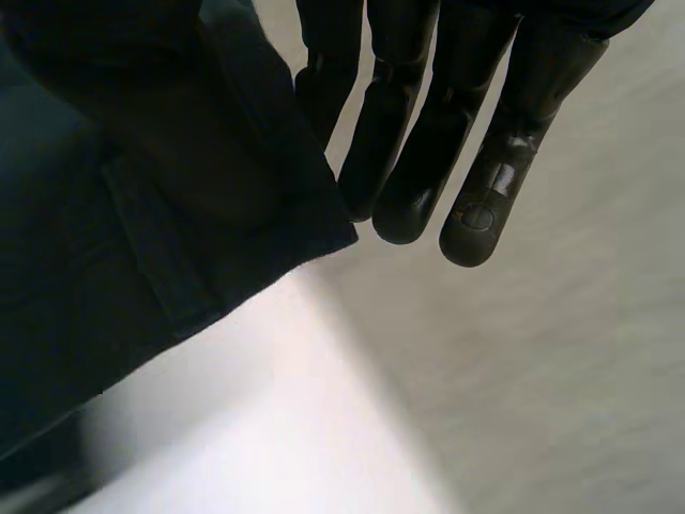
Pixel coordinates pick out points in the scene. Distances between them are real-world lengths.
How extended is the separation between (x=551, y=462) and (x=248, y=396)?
1.511 feet

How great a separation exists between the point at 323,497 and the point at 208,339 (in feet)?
0.563

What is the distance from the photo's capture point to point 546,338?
565 mm

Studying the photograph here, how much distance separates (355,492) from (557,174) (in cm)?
44.7

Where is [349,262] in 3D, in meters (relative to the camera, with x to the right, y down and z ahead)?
(0.017, 0.015, 0.659)

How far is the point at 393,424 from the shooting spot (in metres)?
0.545

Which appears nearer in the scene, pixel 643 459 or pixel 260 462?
pixel 260 462

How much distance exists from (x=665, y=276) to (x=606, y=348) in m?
0.112

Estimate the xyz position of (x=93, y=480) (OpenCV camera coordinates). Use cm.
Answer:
(-13.6, 12.6, 23.1)

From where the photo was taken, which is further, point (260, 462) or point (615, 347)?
point (615, 347)

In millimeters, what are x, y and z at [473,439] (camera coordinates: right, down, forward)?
(198, 273, 615)

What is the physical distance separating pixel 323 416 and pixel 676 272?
453mm

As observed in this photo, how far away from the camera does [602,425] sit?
55.0 cm

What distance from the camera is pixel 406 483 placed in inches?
19.46

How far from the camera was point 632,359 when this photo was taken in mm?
530

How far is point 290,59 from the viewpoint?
2.167 ft

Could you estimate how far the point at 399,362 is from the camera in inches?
25.37

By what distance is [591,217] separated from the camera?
20.90 inches

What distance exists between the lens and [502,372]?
0.590 m

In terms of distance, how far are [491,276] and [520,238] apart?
6.5cm

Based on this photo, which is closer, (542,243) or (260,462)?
(260,462)
